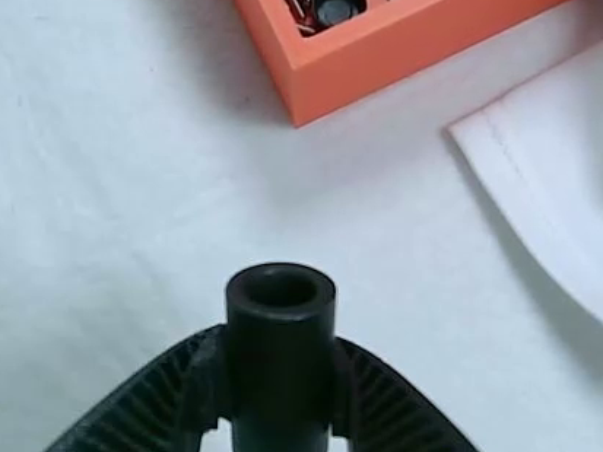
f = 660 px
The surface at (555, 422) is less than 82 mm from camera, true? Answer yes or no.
No
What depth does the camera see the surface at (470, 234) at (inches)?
About 7.6 in
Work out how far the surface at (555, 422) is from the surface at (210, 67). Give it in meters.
About 0.144 m
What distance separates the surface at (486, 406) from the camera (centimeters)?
About 18.6 cm
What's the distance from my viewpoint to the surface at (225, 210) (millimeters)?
About 194 mm
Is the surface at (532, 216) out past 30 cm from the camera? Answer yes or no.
No
